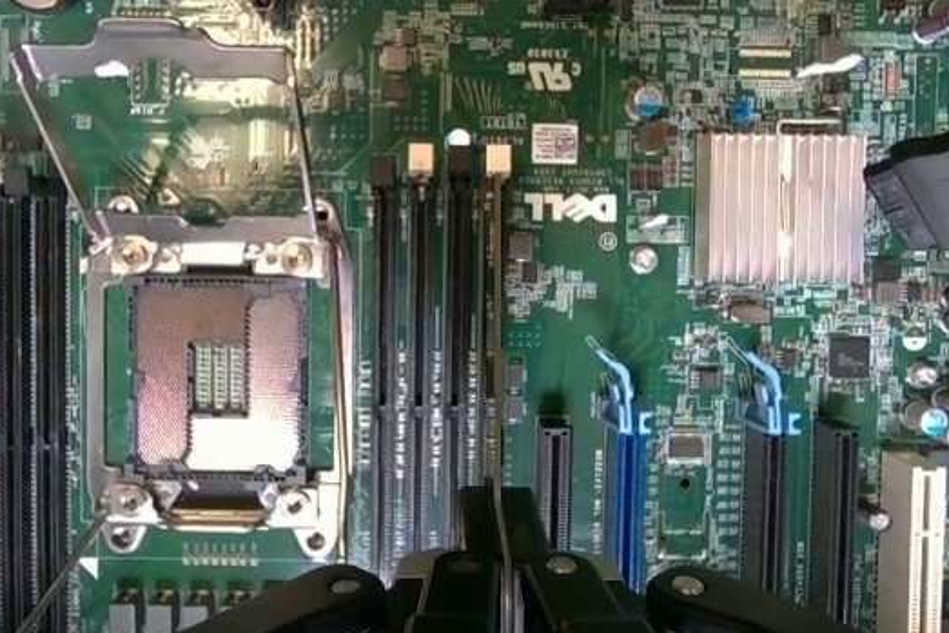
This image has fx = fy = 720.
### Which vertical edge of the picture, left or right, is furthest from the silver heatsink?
left

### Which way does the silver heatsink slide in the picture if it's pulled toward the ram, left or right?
left

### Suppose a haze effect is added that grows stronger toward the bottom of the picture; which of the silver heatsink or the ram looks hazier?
the ram

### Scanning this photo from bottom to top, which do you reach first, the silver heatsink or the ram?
the ram

